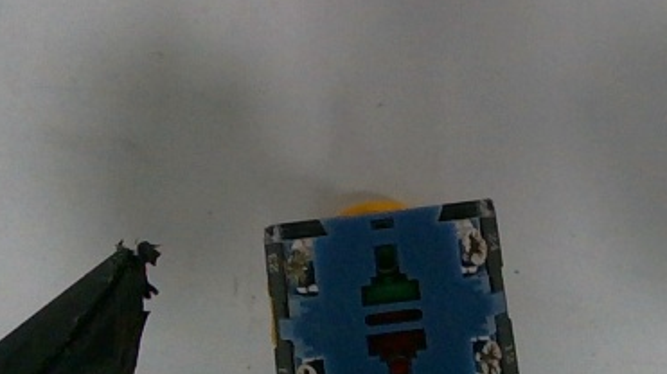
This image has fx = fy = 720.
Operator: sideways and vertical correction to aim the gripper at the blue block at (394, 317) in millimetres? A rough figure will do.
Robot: 5 mm to the left, 7 mm down.
